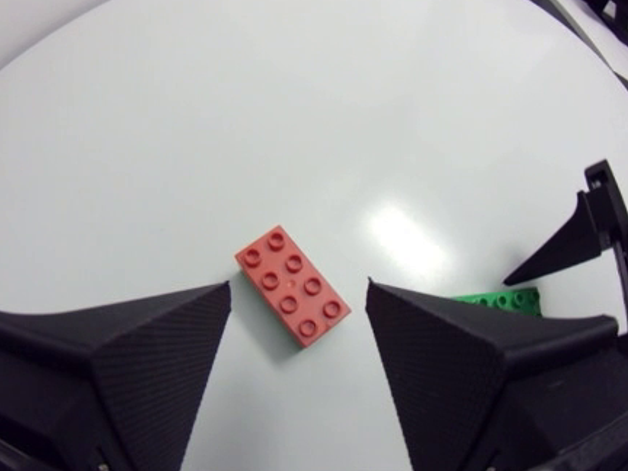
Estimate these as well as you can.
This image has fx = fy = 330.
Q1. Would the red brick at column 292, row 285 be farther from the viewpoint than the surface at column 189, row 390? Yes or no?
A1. Yes.

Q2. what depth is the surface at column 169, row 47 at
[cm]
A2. Maybe 27.6 centimetres.

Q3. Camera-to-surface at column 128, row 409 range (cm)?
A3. That's 5.7 centimetres.

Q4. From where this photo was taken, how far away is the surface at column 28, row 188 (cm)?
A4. 20.3 centimetres or so.

